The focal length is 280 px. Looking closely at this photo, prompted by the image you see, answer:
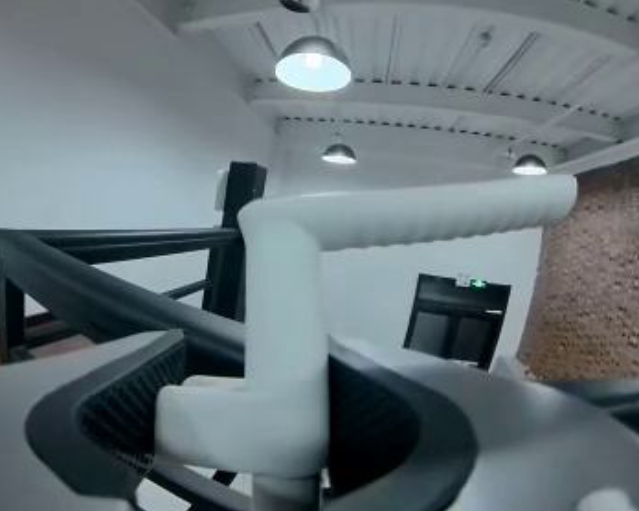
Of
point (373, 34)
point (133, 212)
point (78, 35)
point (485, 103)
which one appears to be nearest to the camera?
point (78, 35)

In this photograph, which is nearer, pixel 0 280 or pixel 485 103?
pixel 0 280

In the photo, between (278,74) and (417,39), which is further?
(417,39)

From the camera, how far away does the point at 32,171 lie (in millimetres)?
1082

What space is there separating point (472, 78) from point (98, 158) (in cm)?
417.0

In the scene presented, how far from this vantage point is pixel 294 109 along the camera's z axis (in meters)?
4.711

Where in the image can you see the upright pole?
[283,287]

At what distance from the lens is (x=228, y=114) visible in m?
3.171

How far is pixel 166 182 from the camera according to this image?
2.407 m

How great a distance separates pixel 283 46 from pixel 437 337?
5.877 m

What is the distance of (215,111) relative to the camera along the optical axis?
2876mm

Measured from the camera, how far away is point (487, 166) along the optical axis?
5013mm

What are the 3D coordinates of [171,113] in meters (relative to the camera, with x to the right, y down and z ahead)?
(-1.395, -1.357, 2.175)

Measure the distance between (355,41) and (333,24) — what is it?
37.0 centimetres

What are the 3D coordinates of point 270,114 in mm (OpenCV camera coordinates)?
(-810, -2530, 4539)

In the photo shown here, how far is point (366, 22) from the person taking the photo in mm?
2169

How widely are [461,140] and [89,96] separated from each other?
584.6cm

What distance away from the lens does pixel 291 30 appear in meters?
2.332
